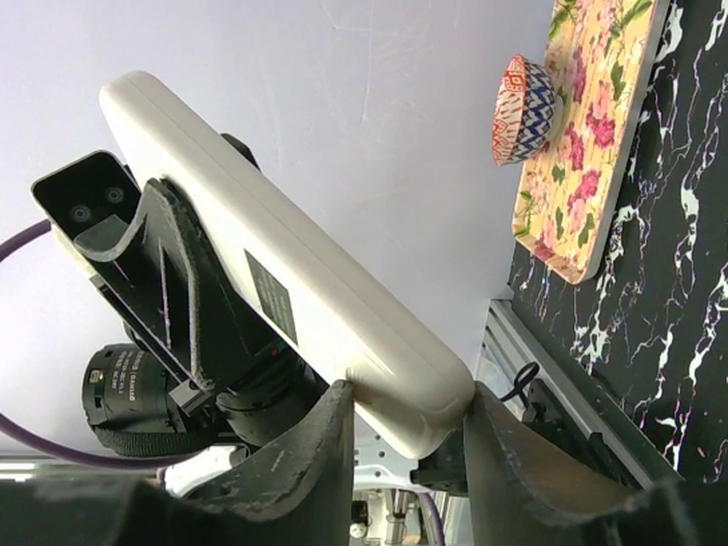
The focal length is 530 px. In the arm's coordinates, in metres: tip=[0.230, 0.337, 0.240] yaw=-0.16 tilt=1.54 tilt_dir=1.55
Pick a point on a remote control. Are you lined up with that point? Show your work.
Remote control: at (295, 287)
Where the gripper would land if it went straight down: right of the picture
Gap right in the picture ≈ 0.029 m (as if seen from straight overhead; perspective puts the point's pixel left of the landing spot)
Gap up in the picture ≈ 0.012 m
Picture right, in the arm's axes = (cos(yaw), sin(yaw)) = (cos(-0.16), sin(-0.16)) = (0.987, -0.159)
Picture up, in the arm's axes = (-sin(yaw), cos(yaw)) = (0.159, 0.987)
Move = gap right × picture right + gap up × picture up = 0.029 × (0.987, -0.159) + 0.012 × (0.159, 0.987) = (0.031, 0.007) m
Target = tip + move = (0.230, 0.337) + (0.031, 0.007) = (0.261, 0.344) m
Distance to move = √(0.031² + 0.007²) = 0.032 m
Lined up (within 0.02 m)? 0.032 ≥ 0.02, so no
